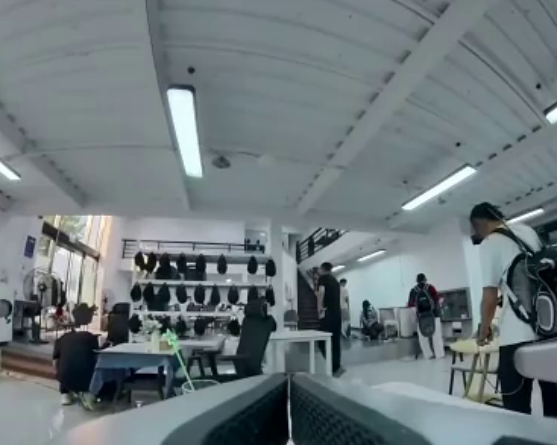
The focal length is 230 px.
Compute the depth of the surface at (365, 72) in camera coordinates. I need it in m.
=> 1.837
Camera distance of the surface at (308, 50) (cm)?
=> 169.9
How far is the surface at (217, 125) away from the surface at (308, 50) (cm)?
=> 121.9
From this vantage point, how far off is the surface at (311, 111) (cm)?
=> 231.7
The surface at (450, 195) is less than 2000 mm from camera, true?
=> No.
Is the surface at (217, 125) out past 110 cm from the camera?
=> Yes.
